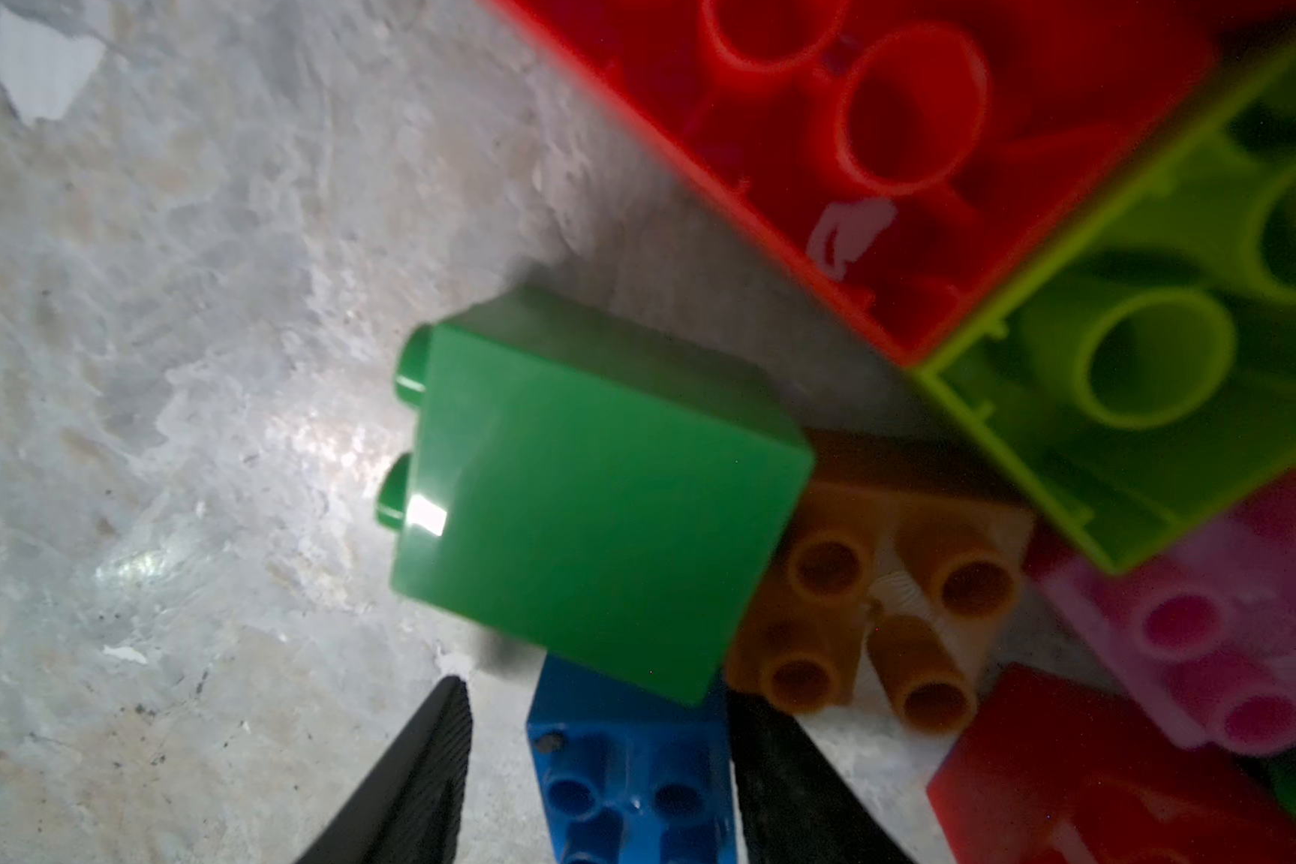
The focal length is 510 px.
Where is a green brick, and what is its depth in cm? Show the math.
Pixel: (596, 502)
Edge pixels: (417, 420), (771, 554)
Size in the image = √((771 − 417)² + (554 − 420)²) = 379 px
Actual size ≈ 3.8 cm
Distance from the camera = focal length × actual size ÷ size in the image = 510 × 3.8 ÷ 379 = 5.1 cm
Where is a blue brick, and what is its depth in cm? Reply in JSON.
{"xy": [626, 781], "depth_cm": 7.8}
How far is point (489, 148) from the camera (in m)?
0.074
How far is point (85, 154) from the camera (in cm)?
8.1
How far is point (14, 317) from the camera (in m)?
0.092
